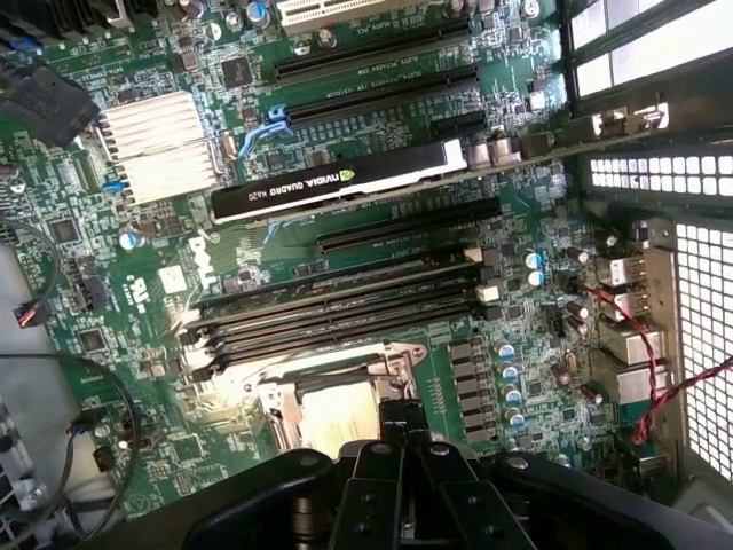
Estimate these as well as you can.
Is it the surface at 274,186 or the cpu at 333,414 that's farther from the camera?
cpu at 333,414
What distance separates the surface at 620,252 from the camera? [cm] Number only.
22.1
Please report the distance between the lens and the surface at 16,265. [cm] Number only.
24.2
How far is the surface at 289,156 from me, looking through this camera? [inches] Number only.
8.5
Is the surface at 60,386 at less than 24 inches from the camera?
Yes
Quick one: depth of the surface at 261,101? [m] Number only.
0.210
